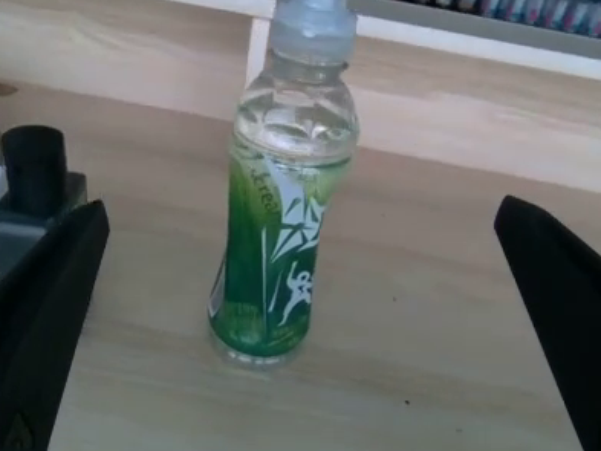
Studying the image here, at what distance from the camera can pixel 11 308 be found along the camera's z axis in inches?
3.27

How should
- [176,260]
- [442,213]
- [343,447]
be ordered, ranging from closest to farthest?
[343,447] → [176,260] → [442,213]

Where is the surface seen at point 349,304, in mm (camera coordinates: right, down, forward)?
(39, 64, 408)

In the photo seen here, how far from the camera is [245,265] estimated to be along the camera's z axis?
275 mm

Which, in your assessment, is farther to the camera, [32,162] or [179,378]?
[179,378]

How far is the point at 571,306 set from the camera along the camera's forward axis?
9.9 centimetres

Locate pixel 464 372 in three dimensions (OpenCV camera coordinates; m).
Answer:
(0.119, 0.108, 0.376)

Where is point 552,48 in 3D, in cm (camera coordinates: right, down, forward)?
(24.2, -17.1, 50.6)

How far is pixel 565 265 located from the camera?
0.10 meters

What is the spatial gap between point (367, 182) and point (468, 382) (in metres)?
0.27

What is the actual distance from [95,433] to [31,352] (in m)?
0.24

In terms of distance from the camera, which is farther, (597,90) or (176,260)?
(597,90)

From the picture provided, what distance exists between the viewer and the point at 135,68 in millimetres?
650

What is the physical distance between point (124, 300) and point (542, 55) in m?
0.45

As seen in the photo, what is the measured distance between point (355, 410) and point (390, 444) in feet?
0.10

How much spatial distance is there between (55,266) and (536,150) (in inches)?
25.61

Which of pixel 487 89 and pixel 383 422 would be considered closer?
pixel 383 422

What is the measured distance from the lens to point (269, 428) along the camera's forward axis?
308mm

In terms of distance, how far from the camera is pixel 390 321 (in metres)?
0.40

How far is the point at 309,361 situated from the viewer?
355 millimetres

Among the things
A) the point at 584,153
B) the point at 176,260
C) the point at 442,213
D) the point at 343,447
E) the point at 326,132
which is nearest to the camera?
the point at 326,132

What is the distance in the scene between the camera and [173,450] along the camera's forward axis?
0.28 metres

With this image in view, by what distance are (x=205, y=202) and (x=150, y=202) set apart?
0.05 meters
